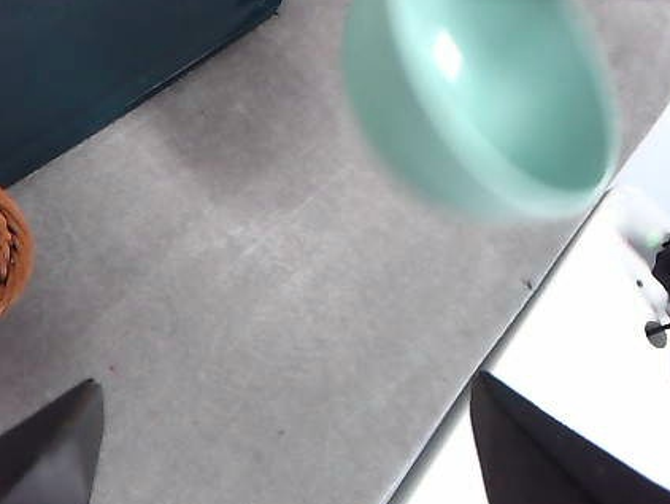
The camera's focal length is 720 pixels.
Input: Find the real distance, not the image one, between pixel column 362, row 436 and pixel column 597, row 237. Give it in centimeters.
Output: 24.9
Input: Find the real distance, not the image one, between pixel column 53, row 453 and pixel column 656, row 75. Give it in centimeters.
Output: 66.5
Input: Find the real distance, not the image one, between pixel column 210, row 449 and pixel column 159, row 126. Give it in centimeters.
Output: 18.0
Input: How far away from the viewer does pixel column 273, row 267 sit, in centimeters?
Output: 40.7
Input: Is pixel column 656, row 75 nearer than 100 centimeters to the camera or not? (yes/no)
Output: yes
